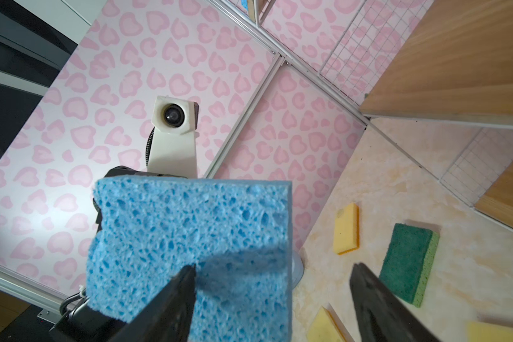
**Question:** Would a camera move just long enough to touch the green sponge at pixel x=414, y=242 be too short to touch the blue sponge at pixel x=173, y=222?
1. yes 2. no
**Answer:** 2.

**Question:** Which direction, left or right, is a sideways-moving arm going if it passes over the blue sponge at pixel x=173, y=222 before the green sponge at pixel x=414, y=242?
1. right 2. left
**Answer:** 1.

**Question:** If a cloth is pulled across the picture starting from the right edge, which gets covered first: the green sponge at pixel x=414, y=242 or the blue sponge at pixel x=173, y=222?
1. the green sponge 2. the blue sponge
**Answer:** 1.

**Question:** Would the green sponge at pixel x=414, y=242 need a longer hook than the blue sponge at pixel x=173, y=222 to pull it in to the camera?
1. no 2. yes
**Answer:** 2.

